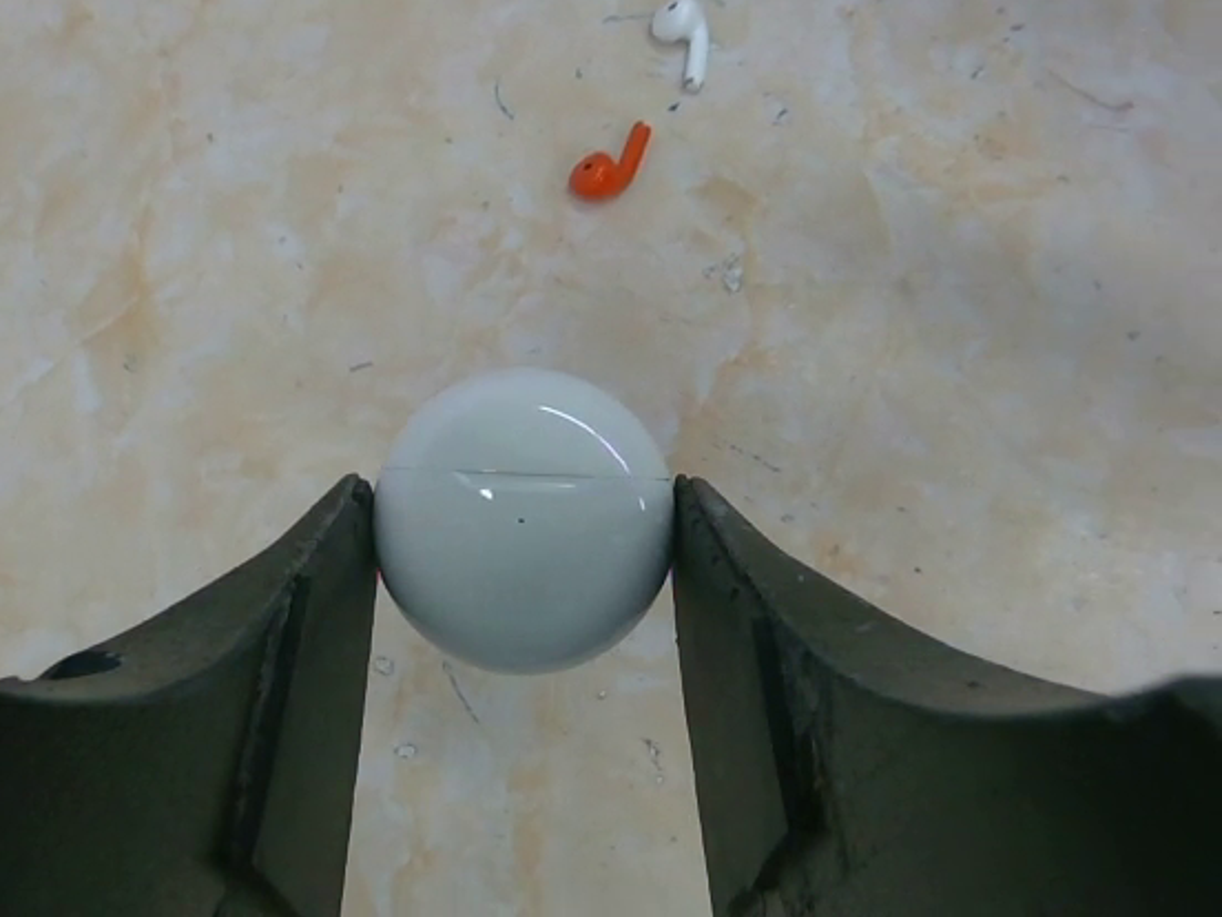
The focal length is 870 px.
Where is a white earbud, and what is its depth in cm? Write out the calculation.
Location: (678, 23)
Opposite edges: (666, 5), (705, 69)
Size in the image = sqrt((705 - 666)**2 + (69 - 5)**2) = 75 px
True size ~ 2.5 cm
Depth = focal length * true size / size in the image = 870 * 2.5 / 75 = 29.0 cm
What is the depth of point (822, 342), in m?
0.25
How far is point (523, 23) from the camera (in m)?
0.30
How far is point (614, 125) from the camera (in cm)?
28.5
